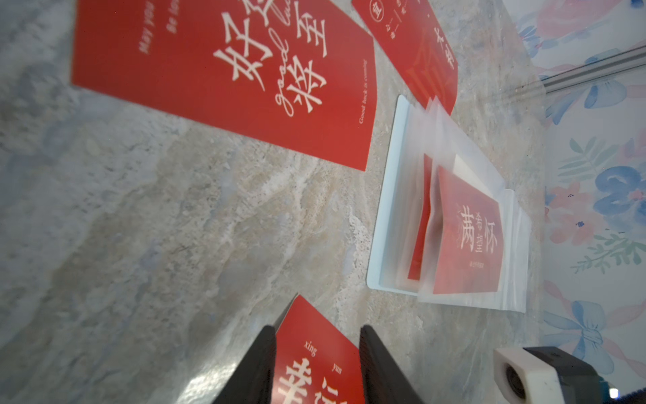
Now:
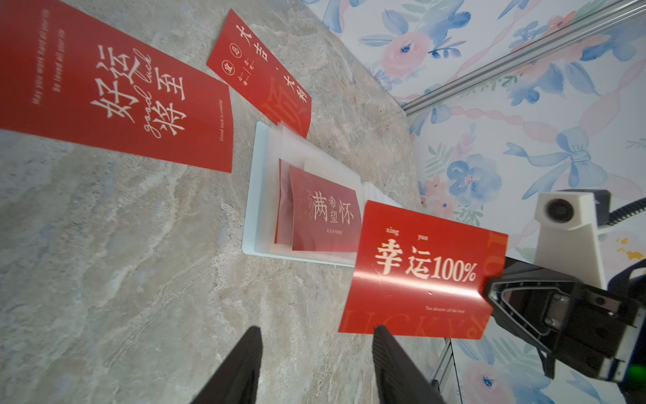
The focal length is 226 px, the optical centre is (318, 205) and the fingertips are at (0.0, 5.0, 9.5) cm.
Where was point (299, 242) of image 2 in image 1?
[443, 280]
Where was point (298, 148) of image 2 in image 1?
[449, 140]
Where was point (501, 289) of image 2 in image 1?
out of view
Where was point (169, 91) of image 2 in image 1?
[310, 41]
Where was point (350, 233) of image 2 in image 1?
[492, 267]
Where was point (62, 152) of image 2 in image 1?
[173, 133]
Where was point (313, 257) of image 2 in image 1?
[448, 299]
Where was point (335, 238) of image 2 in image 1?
[477, 275]
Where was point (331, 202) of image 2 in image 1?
[478, 222]
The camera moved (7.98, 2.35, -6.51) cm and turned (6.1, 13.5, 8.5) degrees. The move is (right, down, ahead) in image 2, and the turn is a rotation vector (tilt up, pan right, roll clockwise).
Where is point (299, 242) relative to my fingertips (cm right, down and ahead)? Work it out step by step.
Match in image 1: (443, 280)
Lens distortion: small
With the camera's turn undone = (443, 280) rotated by (-6.1, -13.5, -8.5) degrees = (394, 284)
Parallax in x = 394 - 299 = 95 px
Pixels from centre = 394 - 318 = 76 px
Depth = (focal length * move right - pixels from centre * move ahead) / parallax = (226 * 7.98 - 76 * (-6.51)) / 95 = (1803.48 - (-494.76)) / 95 = 2298.24 / 95 = 24.2 cm
Right of the camera ~ -2.0 cm
Down from the camera ~ 3.7 cm
Offset = (right, down, depth) - fingertips = (-2.0, 3.7, 24.2) - (0.0, 5.0, 9.5) = (-2.0, -1.3, 14.7) cm
Would the fingertips close on that exact spot? no
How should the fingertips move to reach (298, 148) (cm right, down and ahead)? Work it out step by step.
Match in image 1: (449, 140)
Lens distortion: small
With the camera's turn undone = (449, 140) rotated by (-6.1, -13.5, -8.5) degrees = (375, 157)
Parallax in x = 375 - 298 = 77 px
Pixels from centre = 375 - 318 = 57 px
Depth = (focal length * move right - pixels from centre * move ahead) / parallax = (226 * 7.98 - 57 * (-6.51)) / 77 = (1803.48 - (-371.07)) / 77 = 2174.55 / 77 = 28.2 cm
Right of the camera ~ -2.4 cm
Down from the camera ~ -6.6 cm
Offset = (right, down, depth) - fingertips = (-2.4, -6.6, 28.2) - (0.0, 5.0, 9.5) = (-2.4, -11.6, 18.7) cm
Would the fingertips close on that exact spot? no
